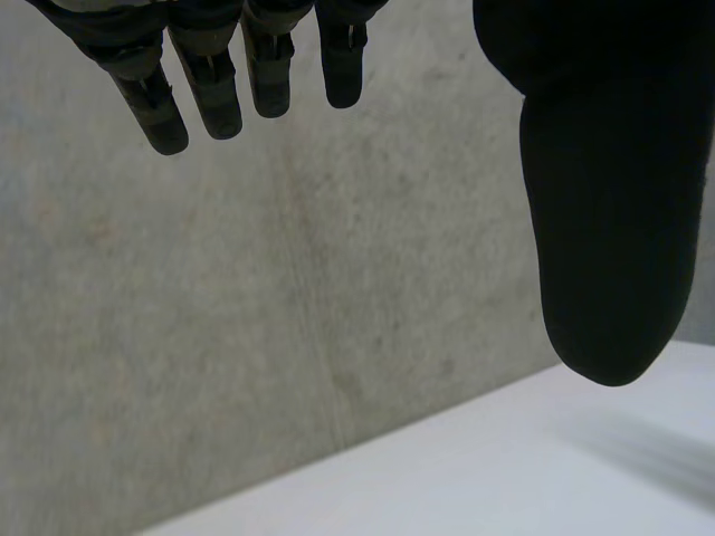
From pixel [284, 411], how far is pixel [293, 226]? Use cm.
I'd say 28 centimetres.

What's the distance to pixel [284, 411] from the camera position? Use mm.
The depth is 658 millimetres.

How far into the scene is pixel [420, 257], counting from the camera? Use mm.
737 millimetres, roughly.

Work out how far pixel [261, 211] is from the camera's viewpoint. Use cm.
The depth is 64 centimetres.

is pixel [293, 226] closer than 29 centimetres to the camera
No

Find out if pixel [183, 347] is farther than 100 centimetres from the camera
No

